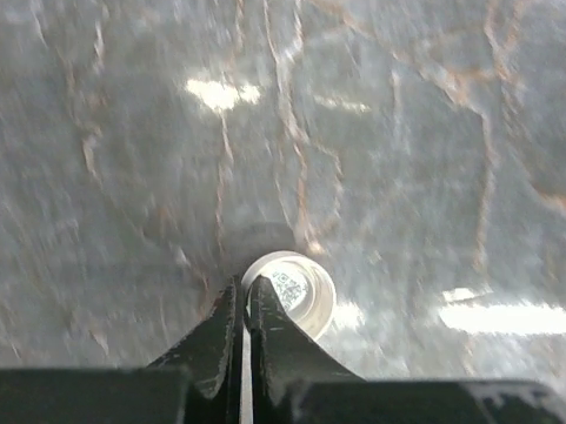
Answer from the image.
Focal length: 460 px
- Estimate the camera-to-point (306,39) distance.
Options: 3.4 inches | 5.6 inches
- 5.6 inches
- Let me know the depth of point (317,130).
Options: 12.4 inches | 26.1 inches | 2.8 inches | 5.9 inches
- 5.9 inches
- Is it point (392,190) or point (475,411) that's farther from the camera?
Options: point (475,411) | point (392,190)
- point (392,190)
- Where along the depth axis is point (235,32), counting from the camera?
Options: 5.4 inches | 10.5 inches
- 5.4 inches
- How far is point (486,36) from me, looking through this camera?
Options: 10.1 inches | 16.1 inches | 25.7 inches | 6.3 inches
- 6.3 inches
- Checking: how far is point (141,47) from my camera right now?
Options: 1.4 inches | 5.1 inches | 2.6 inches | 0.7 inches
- 5.1 inches
